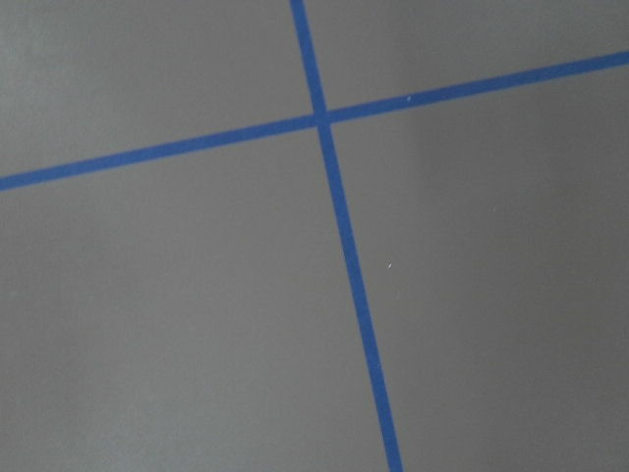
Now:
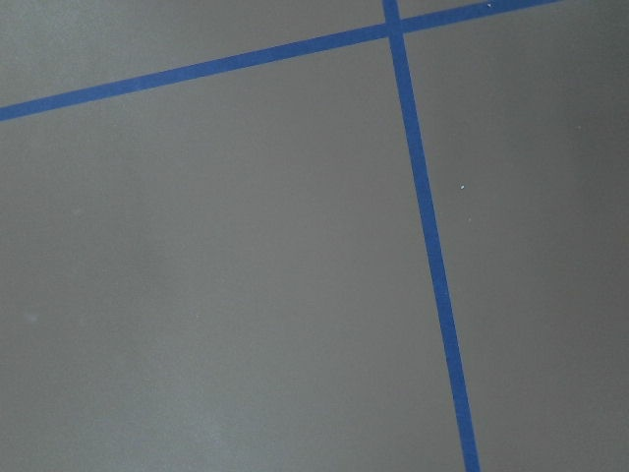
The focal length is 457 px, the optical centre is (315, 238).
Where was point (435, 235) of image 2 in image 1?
[366, 311]
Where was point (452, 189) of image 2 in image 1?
[380, 267]
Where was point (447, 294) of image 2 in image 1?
[379, 367]
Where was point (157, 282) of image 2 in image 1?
[96, 364]
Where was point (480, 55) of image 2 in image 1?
[401, 144]
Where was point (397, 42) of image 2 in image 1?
[325, 132]
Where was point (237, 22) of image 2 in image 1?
[172, 111]
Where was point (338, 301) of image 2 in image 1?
[276, 377]
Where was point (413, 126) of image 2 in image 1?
[342, 209]
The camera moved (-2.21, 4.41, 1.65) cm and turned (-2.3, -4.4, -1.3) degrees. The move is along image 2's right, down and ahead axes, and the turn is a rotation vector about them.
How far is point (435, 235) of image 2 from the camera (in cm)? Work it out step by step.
Match in image 1: (366, 311)
Lens distortion: small
With the camera's turn undone = (366, 311) rotated by (2.3, 4.4, 1.3) degrees = (400, 295)
Disparity in y = 295 - 235 = 60 px
Pixels from centre = 295 - 238 = 57 px
Depth = (focal length × move down - pixels from centre × move ahead) / disparity = (457 × 4.41 - 57 × 1.65) / 60 = (2015.37 - 94.05) / 60 = 1921.32 / 60 = 32.0 cm
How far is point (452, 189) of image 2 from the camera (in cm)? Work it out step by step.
Match in image 1: (380, 267)
Lens distortion: small
With the camera's turn undone = (380, 267) rotated by (2.3, 4.4, 1.3) degrees = (416, 251)
Disparity in y = 251 - 189 = 62 px
Pixels from centre = 251 - 238 = 13 px
Depth = (focal length × move down - pixels from centre × move ahead) / disparity = (457 × 4.41 - 13 × 1.65) / 62 = (2015.37 - 21.45) / 62 = 1993.92 / 62 = 32.2 cm
